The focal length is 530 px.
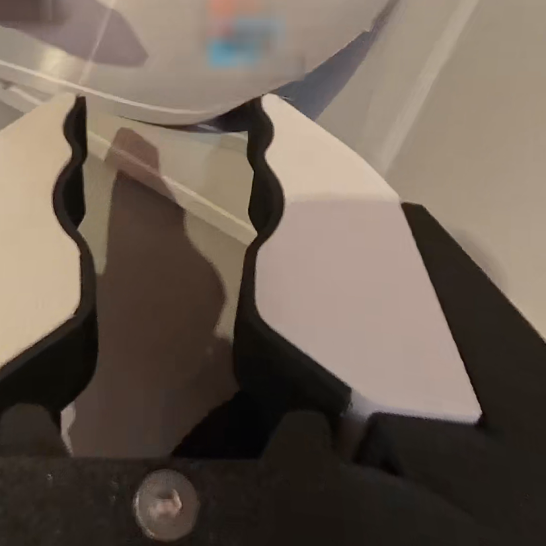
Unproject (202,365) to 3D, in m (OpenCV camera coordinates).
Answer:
(-0.021, 0.024, 0.160)

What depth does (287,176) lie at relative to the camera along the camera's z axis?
0.100m

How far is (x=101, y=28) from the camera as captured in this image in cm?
16.3

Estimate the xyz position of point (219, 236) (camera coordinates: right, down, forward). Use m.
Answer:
(-0.017, -0.012, 0.164)

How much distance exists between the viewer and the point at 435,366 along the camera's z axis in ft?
0.255

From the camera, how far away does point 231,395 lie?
0.157 m

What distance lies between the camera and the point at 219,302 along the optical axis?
16.1 cm

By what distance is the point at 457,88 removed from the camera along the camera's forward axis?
0.149 metres

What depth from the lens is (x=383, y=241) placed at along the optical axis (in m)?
0.093

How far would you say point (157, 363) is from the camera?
0.538 feet

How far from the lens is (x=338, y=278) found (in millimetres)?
85
